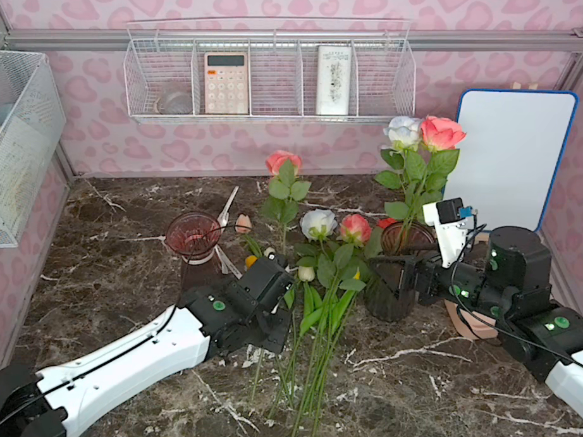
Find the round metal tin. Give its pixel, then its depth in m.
(174, 103), 0.950 m
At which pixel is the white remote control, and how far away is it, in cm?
(333, 62), 93.7 cm
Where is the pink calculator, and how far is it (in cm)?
(226, 74), 95.5 cm
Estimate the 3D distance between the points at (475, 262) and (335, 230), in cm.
31.7
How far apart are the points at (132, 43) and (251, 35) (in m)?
0.238
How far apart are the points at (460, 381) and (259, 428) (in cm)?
38.4
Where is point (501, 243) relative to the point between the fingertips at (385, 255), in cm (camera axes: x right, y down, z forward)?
10.0, -3.0, -16.8
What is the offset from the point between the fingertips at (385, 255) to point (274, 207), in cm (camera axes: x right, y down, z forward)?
-17.2, -7.6, 18.5
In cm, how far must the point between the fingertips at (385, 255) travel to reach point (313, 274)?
28.8
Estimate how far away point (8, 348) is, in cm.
98.6
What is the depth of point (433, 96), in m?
1.110
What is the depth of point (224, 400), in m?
0.865
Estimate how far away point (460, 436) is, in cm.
82.4
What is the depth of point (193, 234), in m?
0.900
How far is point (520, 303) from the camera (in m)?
0.567
